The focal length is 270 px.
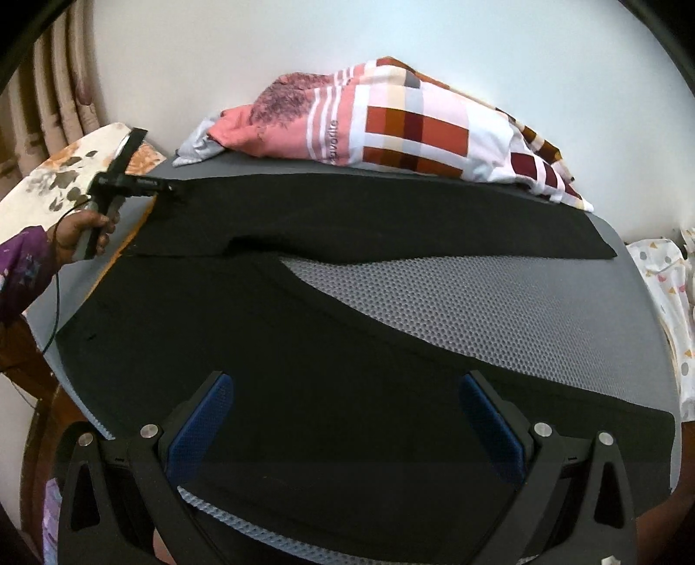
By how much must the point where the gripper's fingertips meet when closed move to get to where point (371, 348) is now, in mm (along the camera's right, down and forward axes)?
(18, 5, 75)

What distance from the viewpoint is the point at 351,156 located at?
0.396m

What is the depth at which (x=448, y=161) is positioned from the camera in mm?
371

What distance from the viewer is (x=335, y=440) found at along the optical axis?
0.162 metres

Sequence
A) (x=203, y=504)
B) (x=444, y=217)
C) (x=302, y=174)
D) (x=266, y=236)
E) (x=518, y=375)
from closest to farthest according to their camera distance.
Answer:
(x=203, y=504)
(x=518, y=375)
(x=266, y=236)
(x=444, y=217)
(x=302, y=174)

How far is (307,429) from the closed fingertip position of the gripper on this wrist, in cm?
7.2

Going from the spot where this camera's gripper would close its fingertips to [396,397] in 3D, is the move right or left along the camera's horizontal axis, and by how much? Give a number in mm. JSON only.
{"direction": "right", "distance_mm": 35}

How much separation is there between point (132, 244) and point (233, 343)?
0.894ft

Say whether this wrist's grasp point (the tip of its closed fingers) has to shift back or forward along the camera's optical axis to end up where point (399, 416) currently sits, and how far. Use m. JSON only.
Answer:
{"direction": "forward", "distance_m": 0.044}

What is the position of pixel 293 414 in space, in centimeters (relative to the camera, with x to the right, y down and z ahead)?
(-3.7, 8.4, 17.2)

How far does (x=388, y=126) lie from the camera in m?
0.353

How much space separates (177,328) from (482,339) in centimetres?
28.0

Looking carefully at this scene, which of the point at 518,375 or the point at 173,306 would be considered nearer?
the point at 518,375

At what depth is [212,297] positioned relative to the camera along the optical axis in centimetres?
22.6

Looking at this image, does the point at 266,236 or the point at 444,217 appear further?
the point at 444,217

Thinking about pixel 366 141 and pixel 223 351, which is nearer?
pixel 223 351

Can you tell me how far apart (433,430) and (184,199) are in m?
0.447

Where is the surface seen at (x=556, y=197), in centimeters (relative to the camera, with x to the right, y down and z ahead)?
(41.2, -19.0, 38.0)

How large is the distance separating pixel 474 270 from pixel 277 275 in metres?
0.211

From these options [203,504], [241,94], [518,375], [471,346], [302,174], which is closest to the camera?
[203,504]

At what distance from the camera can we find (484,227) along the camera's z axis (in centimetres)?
32.2

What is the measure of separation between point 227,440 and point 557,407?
26.8 centimetres

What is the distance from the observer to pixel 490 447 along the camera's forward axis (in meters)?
0.075

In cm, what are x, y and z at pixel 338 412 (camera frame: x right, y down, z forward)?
(-0.6, 8.2, 17.5)

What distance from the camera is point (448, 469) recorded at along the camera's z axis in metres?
0.146

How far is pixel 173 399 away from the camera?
171mm

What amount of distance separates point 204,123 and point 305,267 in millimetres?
534
